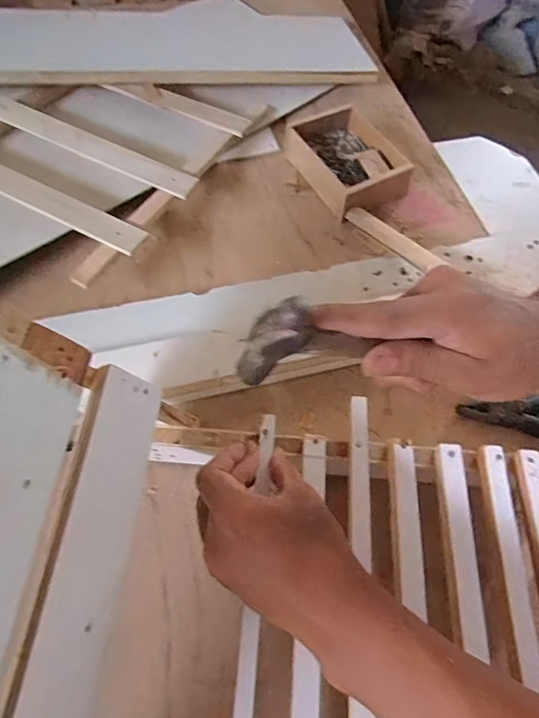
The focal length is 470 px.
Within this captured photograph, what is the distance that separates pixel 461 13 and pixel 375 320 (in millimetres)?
2208

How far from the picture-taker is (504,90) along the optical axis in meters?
1.847

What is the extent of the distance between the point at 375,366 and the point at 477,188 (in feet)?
1.552

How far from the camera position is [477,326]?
10.02 inches

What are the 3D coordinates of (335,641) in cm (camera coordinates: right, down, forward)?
(3.8, 16.1, 27.7)

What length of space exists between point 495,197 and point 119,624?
634 mm

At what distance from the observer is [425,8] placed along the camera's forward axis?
183.5 cm

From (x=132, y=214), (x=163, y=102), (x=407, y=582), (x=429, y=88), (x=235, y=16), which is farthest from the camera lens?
(x=429, y=88)

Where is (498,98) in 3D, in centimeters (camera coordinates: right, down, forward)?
(93.8, -107.2, 186.2)

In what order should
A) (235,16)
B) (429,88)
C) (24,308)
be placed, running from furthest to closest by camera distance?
(429,88) > (235,16) > (24,308)

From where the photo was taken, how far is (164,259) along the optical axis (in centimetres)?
55.0

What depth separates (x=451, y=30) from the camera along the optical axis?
1.849m

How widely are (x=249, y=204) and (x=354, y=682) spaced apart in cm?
50.8

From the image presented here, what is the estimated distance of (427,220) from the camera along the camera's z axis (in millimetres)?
590

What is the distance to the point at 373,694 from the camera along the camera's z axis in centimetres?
26.7

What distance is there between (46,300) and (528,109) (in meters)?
2.061

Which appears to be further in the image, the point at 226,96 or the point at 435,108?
the point at 435,108

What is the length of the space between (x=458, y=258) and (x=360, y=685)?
17.16 inches

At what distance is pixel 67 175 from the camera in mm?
569

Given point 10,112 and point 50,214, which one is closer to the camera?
point 50,214

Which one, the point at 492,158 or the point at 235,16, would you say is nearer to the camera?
the point at 492,158

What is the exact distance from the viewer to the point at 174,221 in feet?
1.849

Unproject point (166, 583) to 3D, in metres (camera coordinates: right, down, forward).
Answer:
(-0.085, 0.185, 0.403)
